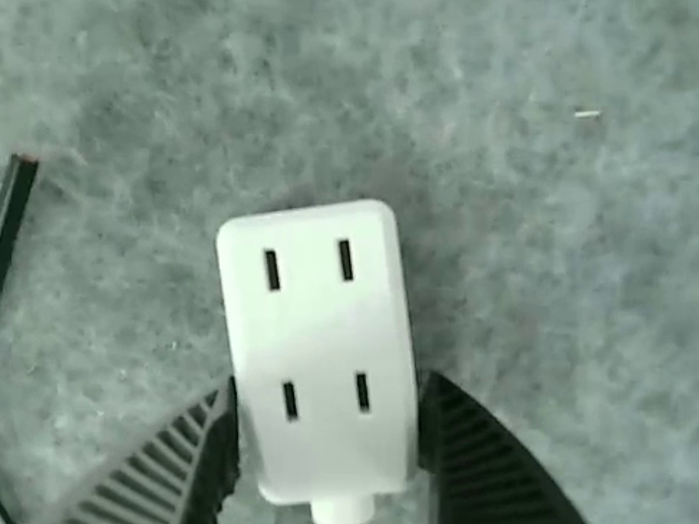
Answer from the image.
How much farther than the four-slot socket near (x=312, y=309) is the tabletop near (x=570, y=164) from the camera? 2 cm.
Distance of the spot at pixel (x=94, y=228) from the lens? 12 cm.
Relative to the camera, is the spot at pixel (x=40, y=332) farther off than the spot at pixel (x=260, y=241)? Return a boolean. True
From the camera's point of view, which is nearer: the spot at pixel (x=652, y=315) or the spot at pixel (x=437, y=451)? The spot at pixel (x=437, y=451).
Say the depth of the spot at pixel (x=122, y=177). 12 cm.
